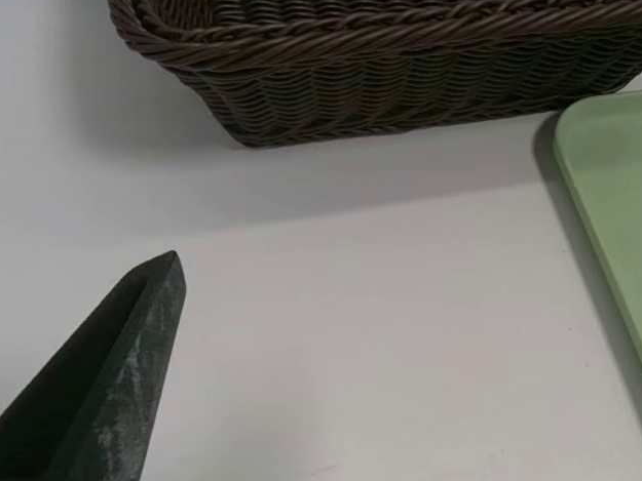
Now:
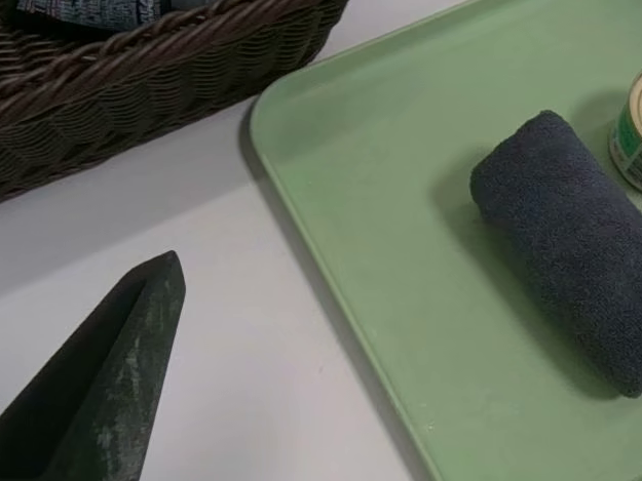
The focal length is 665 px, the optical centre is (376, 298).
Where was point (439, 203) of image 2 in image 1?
out of view
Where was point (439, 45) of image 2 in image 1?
out of view
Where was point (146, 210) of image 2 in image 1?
[439, 181]
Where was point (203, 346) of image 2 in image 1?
[475, 312]
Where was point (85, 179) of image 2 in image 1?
[387, 143]
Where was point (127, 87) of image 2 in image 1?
[490, 53]
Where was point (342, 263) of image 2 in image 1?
[622, 272]
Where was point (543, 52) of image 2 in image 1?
out of view
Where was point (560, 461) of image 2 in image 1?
out of view
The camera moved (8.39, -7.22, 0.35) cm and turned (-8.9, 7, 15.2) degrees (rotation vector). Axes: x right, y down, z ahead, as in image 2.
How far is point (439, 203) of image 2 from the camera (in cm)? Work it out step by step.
Match in image 1: out of view, so can't triangulate
Depth ≈ 33.9 cm
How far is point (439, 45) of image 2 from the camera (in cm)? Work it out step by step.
Match in image 1: out of view, so can't triangulate
Depth ≈ 37.4 cm
